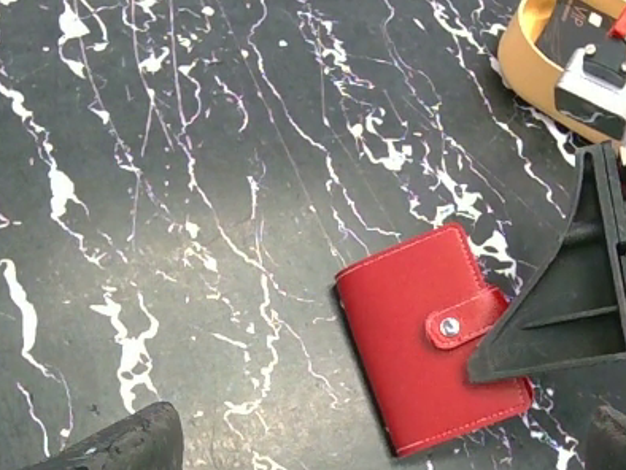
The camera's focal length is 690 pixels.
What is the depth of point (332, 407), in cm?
36.0
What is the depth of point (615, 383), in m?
0.422
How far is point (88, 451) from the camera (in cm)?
11.1
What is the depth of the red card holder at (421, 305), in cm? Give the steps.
True span ≈ 10.3 cm
Edges: (401, 243), (471, 431)
Apparent span = sqrt((471 - 401)^2 + (431 - 243)^2) = 201 px
Distance = focal length * true span / apparent span = 690 * 10.3 / 201 = 35.4 cm
